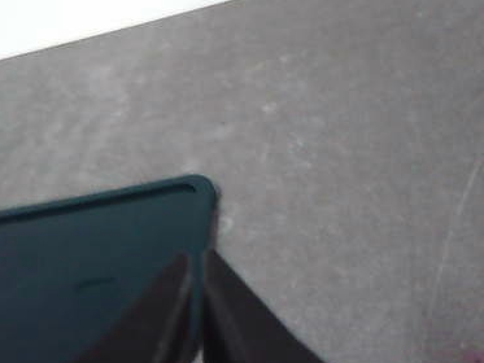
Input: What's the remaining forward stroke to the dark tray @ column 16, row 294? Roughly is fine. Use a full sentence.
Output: Ignoring sideways offset, the dark tray @ column 16, row 294 is ahead of the fingertips along the gripper's axis by 22 cm.
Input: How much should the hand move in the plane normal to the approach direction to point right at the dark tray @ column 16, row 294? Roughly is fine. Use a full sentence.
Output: In the gripper's frame, pointing the fingers straight at the dark tray @ column 16, row 294 calls for a shift of 12 cm to the left and 17 cm down.
